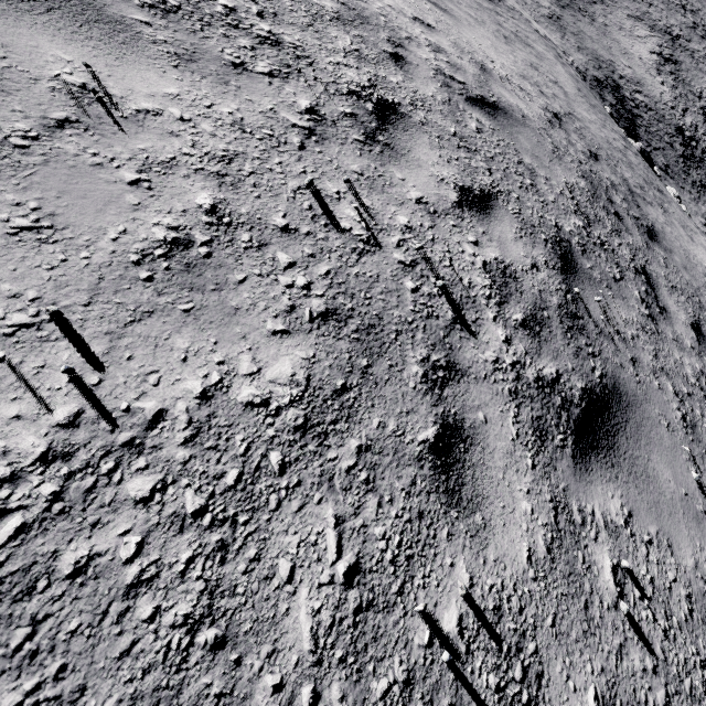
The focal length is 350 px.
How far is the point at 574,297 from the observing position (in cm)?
308

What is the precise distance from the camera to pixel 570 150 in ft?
19.3

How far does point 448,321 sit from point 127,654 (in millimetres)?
1858

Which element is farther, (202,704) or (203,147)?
(203,147)

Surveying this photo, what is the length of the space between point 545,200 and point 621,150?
8698 millimetres

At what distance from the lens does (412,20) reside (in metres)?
4.90

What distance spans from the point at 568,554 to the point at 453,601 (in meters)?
0.76

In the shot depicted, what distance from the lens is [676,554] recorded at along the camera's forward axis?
210 centimetres

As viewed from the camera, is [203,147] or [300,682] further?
[203,147]

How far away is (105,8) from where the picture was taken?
1.90 meters

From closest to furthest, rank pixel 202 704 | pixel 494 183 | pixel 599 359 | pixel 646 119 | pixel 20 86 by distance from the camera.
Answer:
pixel 202 704 < pixel 20 86 < pixel 599 359 < pixel 494 183 < pixel 646 119

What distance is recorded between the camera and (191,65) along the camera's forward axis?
2.01m

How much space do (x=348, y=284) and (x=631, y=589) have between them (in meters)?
2.10

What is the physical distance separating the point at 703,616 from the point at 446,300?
89.0 inches

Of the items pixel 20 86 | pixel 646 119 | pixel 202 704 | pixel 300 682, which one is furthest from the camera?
pixel 646 119

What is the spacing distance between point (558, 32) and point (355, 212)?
1692 inches

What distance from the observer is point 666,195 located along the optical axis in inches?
417

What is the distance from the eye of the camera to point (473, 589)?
53.4 inches

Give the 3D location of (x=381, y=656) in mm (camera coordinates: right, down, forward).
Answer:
(88, 948, 1101)

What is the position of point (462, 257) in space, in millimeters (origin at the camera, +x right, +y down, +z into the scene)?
(764, -664, 2457)

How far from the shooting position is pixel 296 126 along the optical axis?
2.21 metres

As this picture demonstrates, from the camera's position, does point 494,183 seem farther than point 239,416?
Yes

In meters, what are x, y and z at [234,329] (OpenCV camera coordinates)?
(-0.46, -0.09, 1.37)
